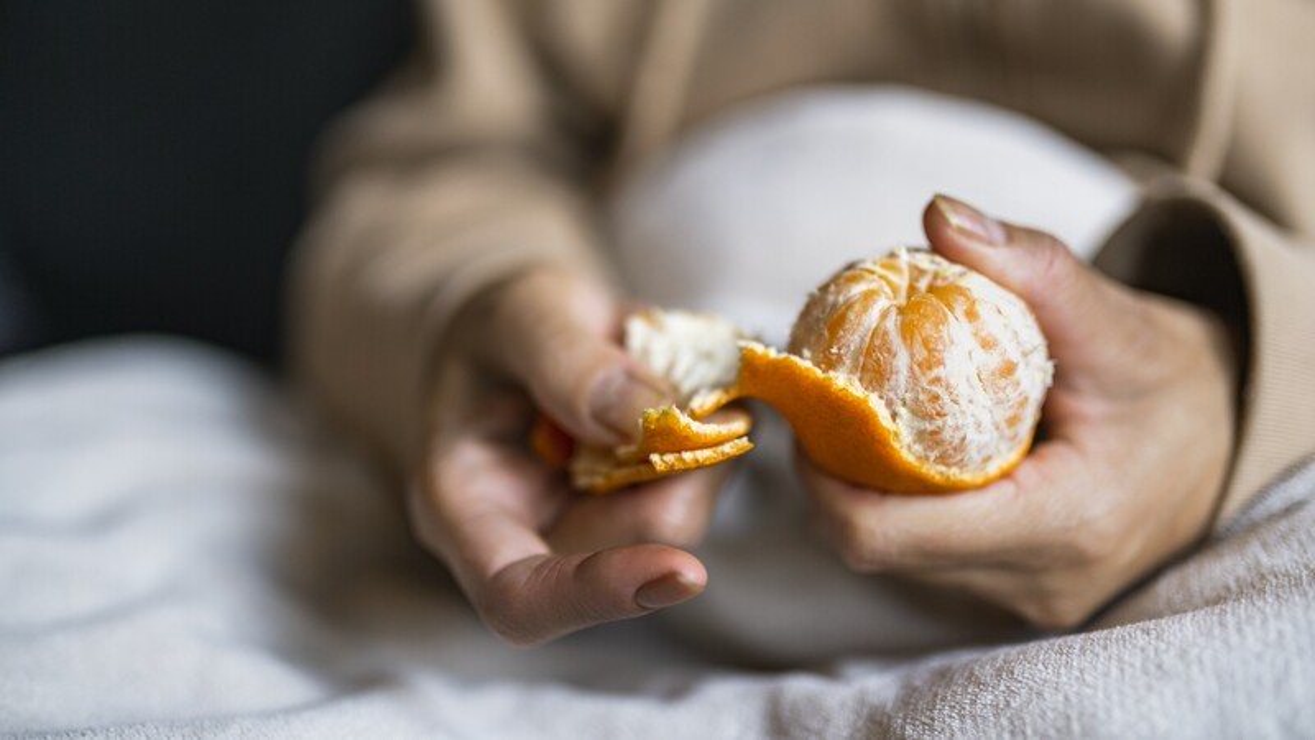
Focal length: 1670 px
The orange peel near 848,385 is at a depth of 38.0 cm.
The picture puts the point at 872,217 at a depth of 53.1 cm.
The point at 1309,352 is at a depth of 44.5 cm.
